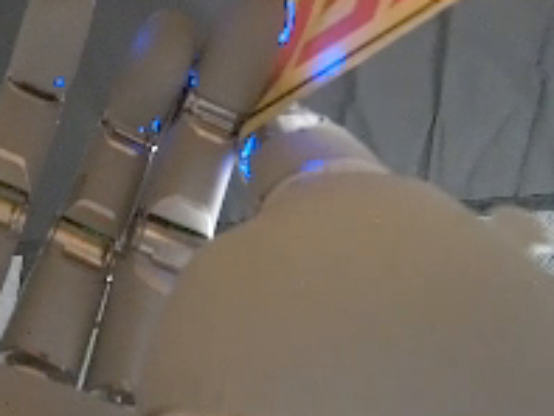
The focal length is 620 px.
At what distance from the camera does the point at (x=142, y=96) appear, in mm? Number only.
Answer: 134
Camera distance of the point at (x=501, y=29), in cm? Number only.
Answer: 69.8
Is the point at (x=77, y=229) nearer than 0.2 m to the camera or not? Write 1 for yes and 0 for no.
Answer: 1
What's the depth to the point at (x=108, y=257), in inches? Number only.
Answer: 4.8
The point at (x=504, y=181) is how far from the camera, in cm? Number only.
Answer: 86.1
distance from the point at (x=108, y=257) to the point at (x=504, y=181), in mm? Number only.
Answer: 792
